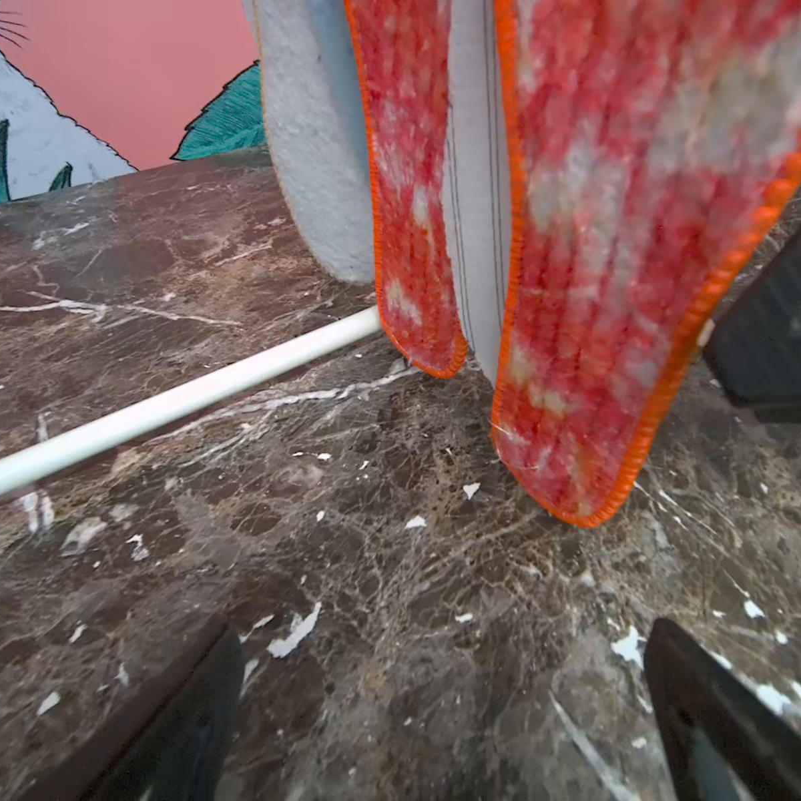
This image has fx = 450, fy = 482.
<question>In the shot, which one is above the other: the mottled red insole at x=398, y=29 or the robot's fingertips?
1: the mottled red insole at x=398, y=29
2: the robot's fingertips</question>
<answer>1</answer>
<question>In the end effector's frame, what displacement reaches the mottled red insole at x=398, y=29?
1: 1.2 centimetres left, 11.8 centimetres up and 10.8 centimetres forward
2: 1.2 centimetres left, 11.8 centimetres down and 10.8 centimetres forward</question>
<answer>1</answer>
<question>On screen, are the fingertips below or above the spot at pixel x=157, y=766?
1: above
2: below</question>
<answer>1</answer>
